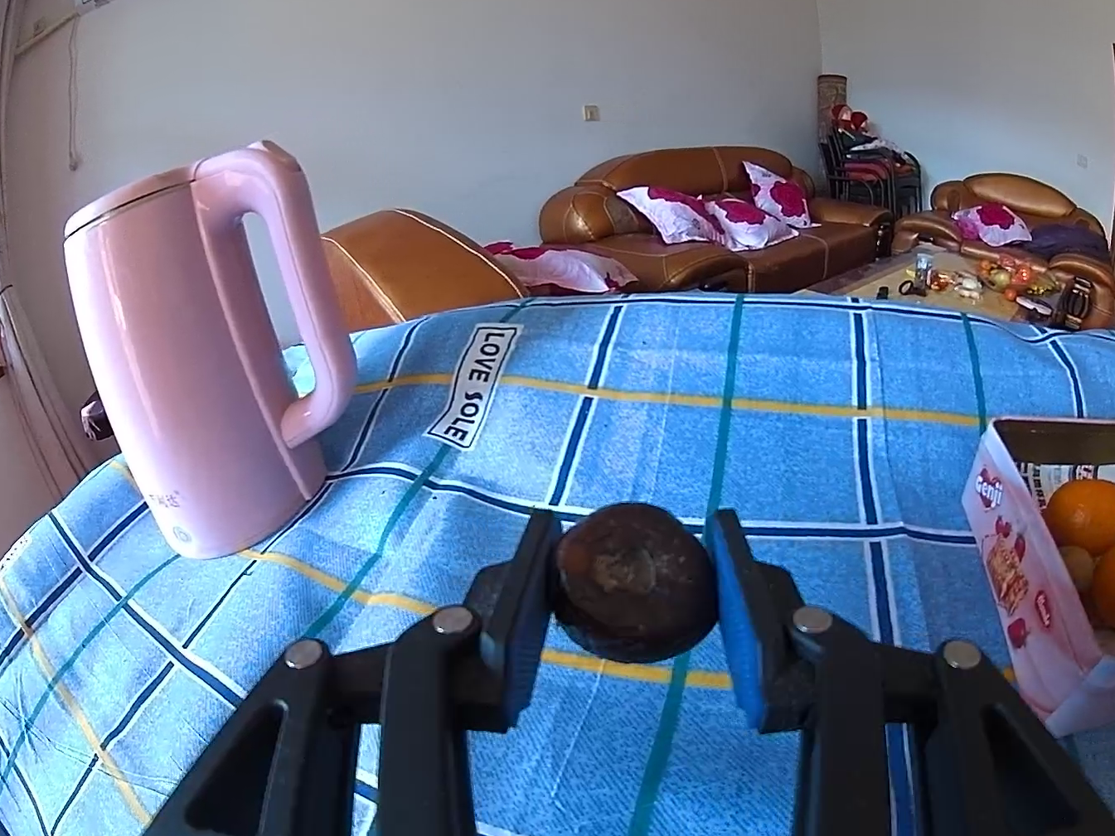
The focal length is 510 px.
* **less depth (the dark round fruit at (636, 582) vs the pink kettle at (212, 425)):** The dark round fruit
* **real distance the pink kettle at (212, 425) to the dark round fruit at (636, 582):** 25.3 cm
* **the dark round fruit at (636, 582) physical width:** 3.4 cm
